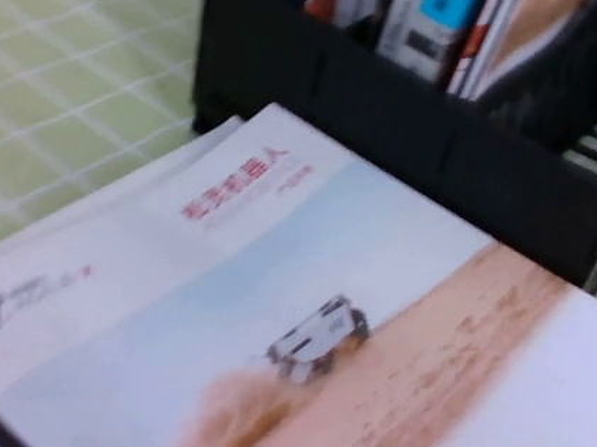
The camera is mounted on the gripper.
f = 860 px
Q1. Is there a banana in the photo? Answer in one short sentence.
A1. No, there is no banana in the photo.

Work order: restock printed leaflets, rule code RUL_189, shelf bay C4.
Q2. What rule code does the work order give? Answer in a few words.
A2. RUL_189

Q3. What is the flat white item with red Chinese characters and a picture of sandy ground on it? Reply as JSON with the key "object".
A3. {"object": "brochure"}

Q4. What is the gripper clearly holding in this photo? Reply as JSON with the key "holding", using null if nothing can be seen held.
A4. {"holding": null}

Q5. As seen in the photo, which lies farther from the camera: point (376, 86) or the book at (299, 349)?
A5. point (376, 86)

